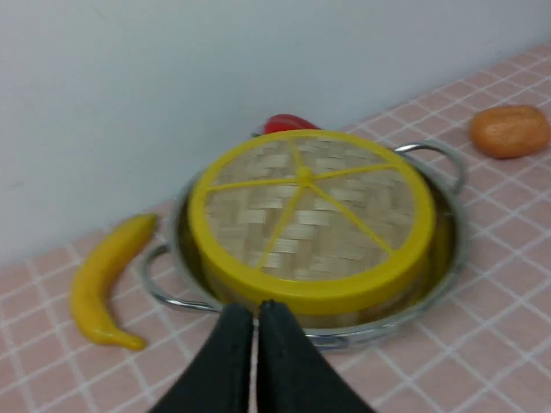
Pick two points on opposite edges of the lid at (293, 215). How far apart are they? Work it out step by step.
Actual size ≈ 20.5 cm
Edge pixels: (193, 192), (427, 247)
Apparent size = √((427 − 193)² + (247 − 192)²) = 240 px
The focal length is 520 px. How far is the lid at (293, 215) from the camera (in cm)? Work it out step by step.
Depth = focal length × actual size ÷ apparent size = 520 × 20.5 ÷ 240 = 44.4 cm
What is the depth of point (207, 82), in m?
0.600
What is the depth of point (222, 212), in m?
0.445
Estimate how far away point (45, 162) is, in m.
0.556
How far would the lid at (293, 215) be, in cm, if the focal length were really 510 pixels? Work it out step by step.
Depth = focal length × actual size ÷ apparent size = 510 × 20.5 ÷ 240 = 43.6 cm
